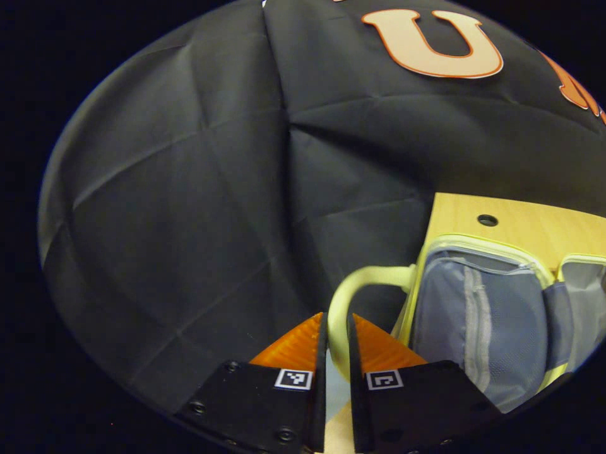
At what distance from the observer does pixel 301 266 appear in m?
0.666

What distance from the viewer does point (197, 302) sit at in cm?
41.8

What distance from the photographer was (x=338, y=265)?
723 millimetres

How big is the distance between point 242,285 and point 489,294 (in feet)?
1.761

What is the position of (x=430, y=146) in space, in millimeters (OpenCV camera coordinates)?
(329, -251, 419)

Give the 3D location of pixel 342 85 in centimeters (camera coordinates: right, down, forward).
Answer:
(8.7, -45.5, 42.9)

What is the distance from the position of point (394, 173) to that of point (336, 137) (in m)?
0.218

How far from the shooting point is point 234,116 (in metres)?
0.420

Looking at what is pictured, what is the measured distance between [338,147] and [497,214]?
0.519 m

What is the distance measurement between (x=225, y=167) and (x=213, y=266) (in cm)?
26.7

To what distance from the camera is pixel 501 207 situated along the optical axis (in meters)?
0.356

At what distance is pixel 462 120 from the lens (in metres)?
0.314

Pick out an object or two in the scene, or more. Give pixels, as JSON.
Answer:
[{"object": "suitcase", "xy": [477, 315]}, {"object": "wooden table", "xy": [534, 227]}]

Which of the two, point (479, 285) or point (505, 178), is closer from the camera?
point (479, 285)

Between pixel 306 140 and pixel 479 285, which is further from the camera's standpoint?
pixel 306 140

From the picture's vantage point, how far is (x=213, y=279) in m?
0.450

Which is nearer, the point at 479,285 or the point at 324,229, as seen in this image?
the point at 479,285

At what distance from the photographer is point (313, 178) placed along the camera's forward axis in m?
0.638
